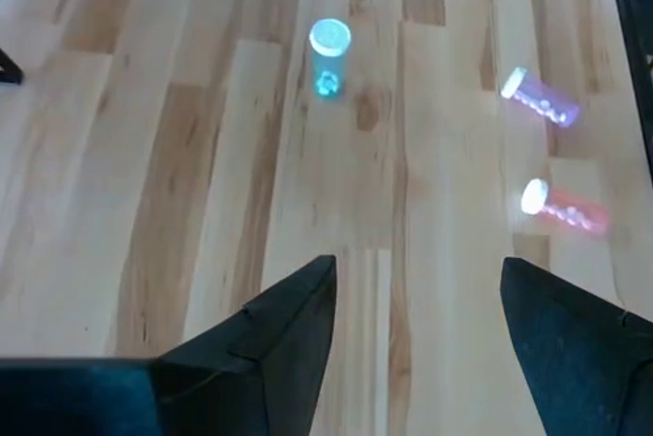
Q: Which is closer to where the photo was taken from, the white cap seen at (329, 37) or the pink white-capped medicine bottle seen at (524, 88)?
A: the white cap
Q: How wide is the white cap seen at (329, 37), for grasping purposes?
A: 28 mm
Q: The pink white-capped medicine bottle seen at (524, 88) is how far from the white cap seen at (329, 37)?
A: 174 mm
